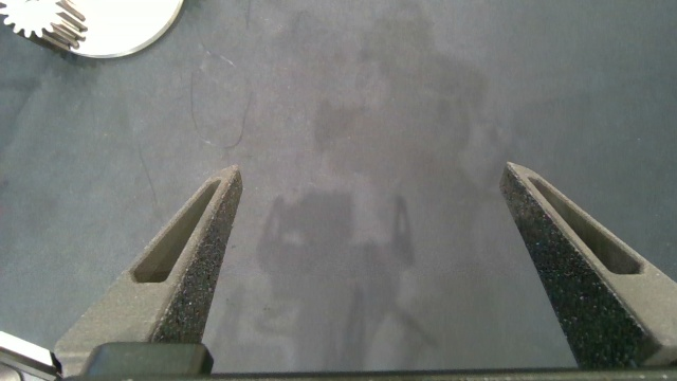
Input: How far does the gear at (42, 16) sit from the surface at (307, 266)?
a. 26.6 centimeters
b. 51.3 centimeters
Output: a
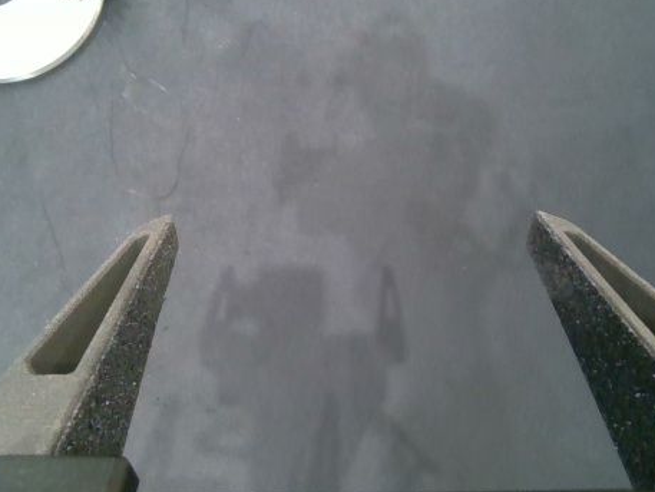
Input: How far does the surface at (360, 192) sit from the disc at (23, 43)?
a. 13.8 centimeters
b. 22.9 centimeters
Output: b
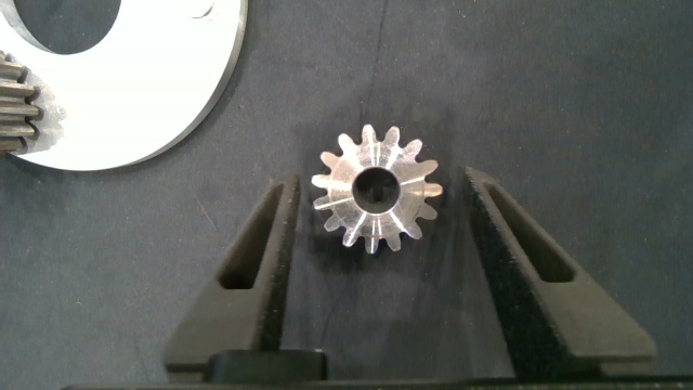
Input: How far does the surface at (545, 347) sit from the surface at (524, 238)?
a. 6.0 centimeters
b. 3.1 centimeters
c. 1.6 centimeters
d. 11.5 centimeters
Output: b
